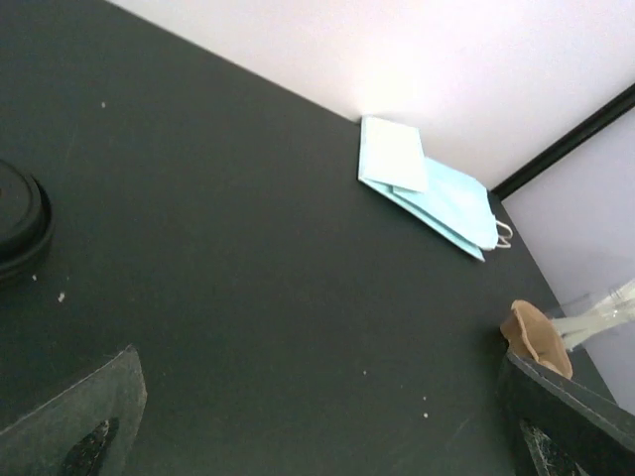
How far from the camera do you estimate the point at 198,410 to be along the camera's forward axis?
26.3 centimetres

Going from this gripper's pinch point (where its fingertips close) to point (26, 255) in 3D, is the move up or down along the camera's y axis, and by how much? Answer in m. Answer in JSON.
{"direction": "up", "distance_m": 0.024}

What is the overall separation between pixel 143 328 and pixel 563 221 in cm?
88.3

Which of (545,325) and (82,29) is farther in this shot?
(545,325)

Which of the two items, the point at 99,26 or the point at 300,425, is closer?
the point at 300,425

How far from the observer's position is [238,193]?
1.331 feet

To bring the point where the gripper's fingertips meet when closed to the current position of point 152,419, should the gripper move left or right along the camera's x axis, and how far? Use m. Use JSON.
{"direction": "left", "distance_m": 0.105}

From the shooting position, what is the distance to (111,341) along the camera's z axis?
255 millimetres

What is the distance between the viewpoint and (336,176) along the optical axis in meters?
0.541

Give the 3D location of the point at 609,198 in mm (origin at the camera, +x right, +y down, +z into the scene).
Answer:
(594, -85, 784)

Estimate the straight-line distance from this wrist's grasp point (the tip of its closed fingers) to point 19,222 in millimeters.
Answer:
217

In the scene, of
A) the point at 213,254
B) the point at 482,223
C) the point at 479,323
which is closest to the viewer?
the point at 213,254

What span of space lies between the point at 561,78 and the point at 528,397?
837 millimetres

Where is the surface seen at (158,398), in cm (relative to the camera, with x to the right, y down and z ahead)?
(-10.4, 10.3, 25.2)

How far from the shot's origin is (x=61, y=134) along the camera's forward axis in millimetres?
321

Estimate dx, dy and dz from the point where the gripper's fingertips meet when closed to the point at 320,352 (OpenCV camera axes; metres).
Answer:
(0.002, 0.068, 0.256)

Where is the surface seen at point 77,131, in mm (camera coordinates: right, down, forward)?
(-207, -94, 332)

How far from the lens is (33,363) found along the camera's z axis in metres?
0.224

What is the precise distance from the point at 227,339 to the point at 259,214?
0.146 metres

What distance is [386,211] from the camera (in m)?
0.566

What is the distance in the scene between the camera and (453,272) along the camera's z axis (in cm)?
58.3

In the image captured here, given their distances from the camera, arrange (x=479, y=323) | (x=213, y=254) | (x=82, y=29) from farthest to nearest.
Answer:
(x=479, y=323)
(x=82, y=29)
(x=213, y=254)

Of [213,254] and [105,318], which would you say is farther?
[213,254]

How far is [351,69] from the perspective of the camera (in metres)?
0.636

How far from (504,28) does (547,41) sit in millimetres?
95

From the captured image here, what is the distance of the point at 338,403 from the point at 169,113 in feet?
1.107

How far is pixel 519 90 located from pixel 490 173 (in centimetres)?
22.7
